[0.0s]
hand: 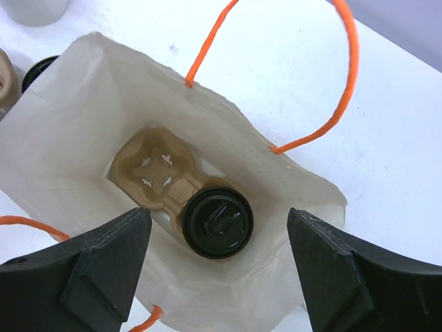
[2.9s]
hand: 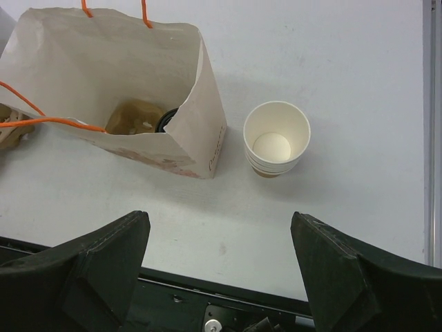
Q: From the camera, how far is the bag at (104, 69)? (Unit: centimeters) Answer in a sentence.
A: The bag at (104, 69) has a depth from the camera of 41.1 centimeters.
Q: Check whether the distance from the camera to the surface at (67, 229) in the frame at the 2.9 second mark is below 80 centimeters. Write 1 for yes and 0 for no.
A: 1
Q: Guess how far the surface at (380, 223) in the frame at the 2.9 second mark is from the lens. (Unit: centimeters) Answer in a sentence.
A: The range from the camera to the surface at (380, 223) in the frame at the 2.9 second mark is 45.7 centimeters.
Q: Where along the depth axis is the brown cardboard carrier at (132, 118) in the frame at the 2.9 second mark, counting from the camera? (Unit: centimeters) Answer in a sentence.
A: The depth at the brown cardboard carrier at (132, 118) in the frame at the 2.9 second mark is 53.8 centimeters.
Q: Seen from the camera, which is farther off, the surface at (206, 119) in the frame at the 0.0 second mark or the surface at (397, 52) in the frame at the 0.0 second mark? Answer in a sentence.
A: Between the surface at (206, 119) in the frame at the 0.0 second mark and the surface at (397, 52) in the frame at the 0.0 second mark, the greater distance from the camera belongs to the surface at (397, 52) in the frame at the 0.0 second mark.
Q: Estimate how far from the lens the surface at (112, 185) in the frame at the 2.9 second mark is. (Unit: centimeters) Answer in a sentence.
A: The z-distance from the camera to the surface at (112, 185) in the frame at the 2.9 second mark is 52.4 centimeters.
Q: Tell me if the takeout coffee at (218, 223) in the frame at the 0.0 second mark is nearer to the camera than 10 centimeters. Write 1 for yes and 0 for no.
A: 0
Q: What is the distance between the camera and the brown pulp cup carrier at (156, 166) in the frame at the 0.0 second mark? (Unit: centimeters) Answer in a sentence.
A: In camera coordinates, the brown pulp cup carrier at (156, 166) in the frame at the 0.0 second mark has a depth of 43.7 centimeters.
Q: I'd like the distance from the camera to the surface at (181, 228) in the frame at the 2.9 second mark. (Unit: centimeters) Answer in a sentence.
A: Measured from the camera, the surface at (181, 228) in the frame at the 2.9 second mark is 49.0 centimeters away.
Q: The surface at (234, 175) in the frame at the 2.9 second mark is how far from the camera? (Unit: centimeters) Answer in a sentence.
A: Measured from the camera, the surface at (234, 175) in the frame at the 2.9 second mark is 50.3 centimeters away.
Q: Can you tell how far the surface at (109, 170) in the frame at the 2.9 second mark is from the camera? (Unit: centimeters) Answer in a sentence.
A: The image puts the surface at (109, 170) in the frame at the 2.9 second mark at a depth of 53.2 centimeters.
